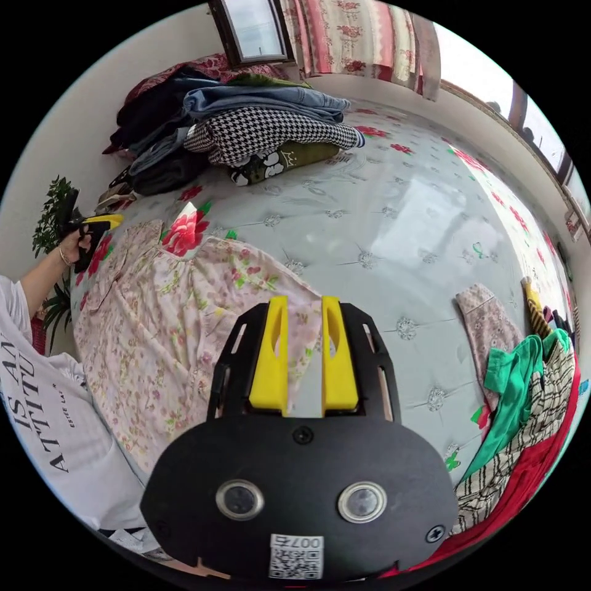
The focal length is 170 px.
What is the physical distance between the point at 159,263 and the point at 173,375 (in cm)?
24.5

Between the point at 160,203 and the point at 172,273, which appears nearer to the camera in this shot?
the point at 172,273

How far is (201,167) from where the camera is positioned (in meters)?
0.409

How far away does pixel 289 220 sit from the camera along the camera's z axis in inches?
12.19

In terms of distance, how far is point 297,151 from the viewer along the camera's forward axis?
0.320 meters

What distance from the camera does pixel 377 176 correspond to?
0.339 m

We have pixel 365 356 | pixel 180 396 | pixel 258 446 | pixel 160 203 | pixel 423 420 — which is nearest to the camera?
pixel 258 446

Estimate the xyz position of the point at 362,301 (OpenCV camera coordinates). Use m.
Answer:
(0.098, -0.001, 0.241)

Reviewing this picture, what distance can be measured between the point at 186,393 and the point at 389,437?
0.906 ft

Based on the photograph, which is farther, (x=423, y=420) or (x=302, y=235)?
(x=302, y=235)

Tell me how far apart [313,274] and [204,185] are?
1.506 ft

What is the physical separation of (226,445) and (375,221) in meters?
0.362

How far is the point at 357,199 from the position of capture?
31.3 centimetres

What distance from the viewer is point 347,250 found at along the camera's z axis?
0.894 feet

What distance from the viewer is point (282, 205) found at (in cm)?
32.8

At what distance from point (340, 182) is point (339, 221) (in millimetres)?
137

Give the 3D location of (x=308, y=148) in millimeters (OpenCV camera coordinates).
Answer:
(30, -370, 318)

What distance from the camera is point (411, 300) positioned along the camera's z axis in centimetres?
23.3

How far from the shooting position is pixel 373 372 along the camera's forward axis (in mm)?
67

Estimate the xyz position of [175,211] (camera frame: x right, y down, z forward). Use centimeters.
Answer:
(-34.7, -25.9, 38.5)

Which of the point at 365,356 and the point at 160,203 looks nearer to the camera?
the point at 365,356

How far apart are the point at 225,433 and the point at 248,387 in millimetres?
22

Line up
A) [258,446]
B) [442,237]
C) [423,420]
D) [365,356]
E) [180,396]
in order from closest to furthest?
[258,446] → [365,356] → [423,420] → [180,396] → [442,237]
